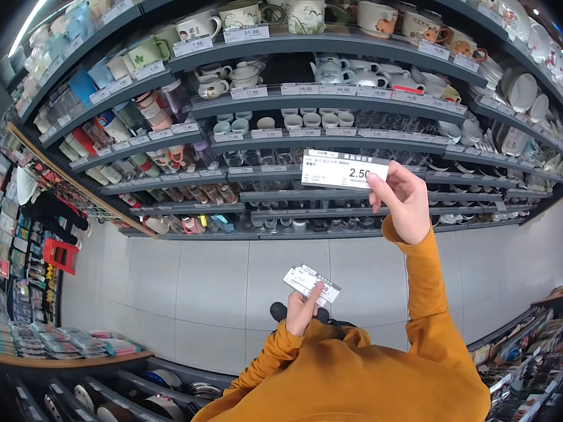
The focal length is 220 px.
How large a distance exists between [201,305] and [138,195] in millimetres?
939

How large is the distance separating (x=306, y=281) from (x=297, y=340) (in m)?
0.126

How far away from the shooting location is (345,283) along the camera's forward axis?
1406 mm

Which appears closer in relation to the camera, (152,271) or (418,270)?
(418,270)

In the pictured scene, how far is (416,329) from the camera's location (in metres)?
0.304

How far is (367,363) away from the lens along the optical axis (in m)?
0.257

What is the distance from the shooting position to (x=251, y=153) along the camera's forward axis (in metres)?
0.878

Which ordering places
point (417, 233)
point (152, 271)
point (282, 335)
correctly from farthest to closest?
point (152, 271), point (282, 335), point (417, 233)

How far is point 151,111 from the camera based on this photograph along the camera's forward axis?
1.846ft

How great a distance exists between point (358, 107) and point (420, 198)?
606 millimetres

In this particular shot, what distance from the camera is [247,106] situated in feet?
2.313

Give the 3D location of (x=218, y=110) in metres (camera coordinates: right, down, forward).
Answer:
(-0.233, -0.375, 0.719)

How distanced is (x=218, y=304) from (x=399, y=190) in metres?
1.571

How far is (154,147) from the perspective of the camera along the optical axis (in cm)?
74.0

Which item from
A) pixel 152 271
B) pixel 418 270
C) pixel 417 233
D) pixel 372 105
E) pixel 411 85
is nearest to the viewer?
pixel 417 233

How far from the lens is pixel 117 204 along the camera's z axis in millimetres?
1179

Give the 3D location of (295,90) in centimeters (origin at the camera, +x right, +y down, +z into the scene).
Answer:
(3.8, -32.3, 51.1)

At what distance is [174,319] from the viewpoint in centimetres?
144.4

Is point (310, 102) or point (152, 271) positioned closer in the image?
point (310, 102)

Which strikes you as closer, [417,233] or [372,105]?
[417,233]

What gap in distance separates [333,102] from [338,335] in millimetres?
793

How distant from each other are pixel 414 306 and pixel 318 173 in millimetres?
307

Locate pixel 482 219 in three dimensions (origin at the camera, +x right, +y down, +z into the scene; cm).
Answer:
(184.0, 6.2, 132.8)
